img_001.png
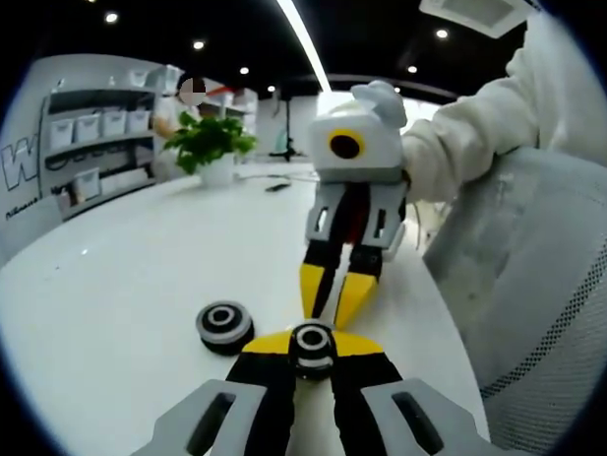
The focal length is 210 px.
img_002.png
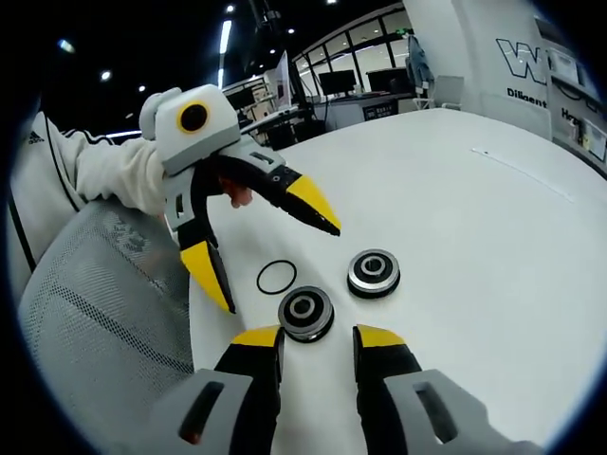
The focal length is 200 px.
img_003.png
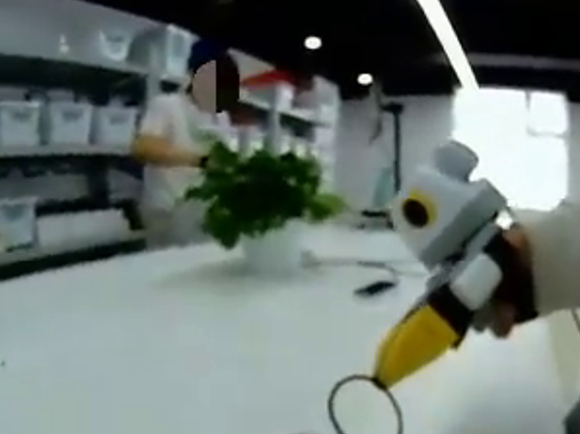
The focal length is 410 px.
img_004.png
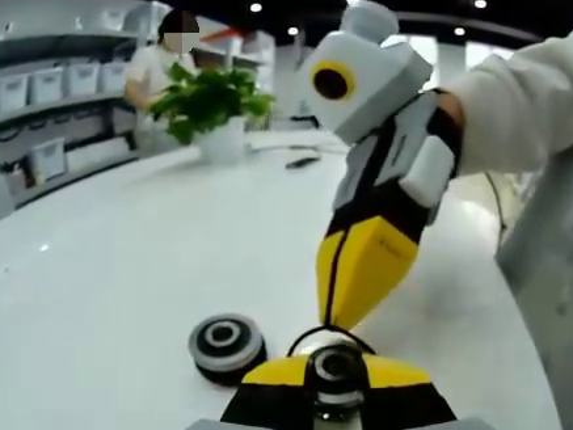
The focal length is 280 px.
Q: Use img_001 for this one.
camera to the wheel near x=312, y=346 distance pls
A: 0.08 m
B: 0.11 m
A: B: 0.11 m
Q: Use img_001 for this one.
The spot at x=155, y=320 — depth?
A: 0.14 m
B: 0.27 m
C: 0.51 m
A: A: 0.14 m
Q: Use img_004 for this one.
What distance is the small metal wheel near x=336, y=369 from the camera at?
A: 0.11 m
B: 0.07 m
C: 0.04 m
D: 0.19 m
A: A: 0.11 m
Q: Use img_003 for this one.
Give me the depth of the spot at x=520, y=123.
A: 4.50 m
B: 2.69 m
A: A: 4.50 m
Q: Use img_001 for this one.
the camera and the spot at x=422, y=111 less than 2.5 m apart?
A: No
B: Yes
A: A: No
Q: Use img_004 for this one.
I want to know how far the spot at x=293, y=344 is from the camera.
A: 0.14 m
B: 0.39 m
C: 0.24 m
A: A: 0.14 m
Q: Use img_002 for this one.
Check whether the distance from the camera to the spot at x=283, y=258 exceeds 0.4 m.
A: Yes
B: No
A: B: No
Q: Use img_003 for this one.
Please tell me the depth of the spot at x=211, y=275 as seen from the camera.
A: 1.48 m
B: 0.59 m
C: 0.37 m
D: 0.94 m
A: D: 0.94 m
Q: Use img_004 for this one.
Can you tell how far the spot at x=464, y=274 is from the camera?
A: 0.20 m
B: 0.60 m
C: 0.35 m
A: A: 0.20 m
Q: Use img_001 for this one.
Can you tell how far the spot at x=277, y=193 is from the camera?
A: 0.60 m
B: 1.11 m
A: A: 0.60 m
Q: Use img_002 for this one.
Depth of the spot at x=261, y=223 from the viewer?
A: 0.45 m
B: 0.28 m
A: B: 0.28 m
